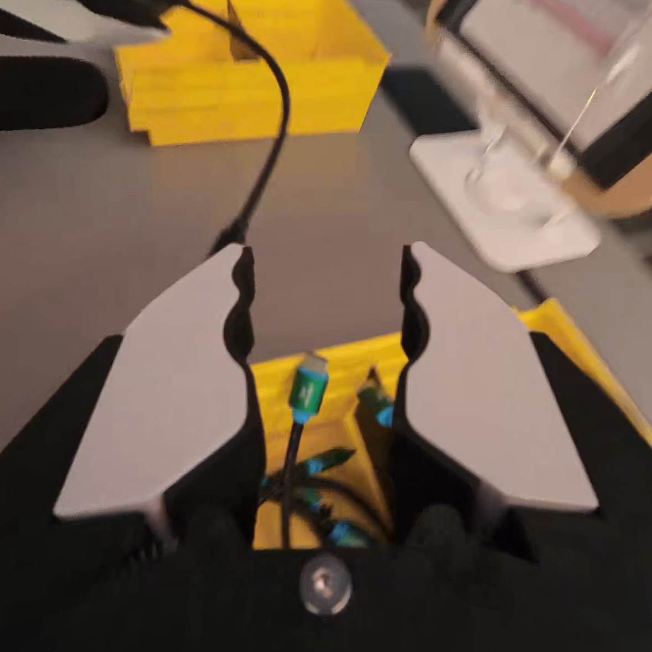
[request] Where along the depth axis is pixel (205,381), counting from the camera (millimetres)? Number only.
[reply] 83
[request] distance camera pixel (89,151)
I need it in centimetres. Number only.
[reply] 47.3
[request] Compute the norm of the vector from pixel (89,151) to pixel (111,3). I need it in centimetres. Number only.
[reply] 32.3
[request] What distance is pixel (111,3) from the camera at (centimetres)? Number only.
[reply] 19.3
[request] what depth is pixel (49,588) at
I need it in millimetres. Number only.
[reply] 58
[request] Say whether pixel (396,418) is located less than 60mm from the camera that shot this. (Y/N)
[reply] N
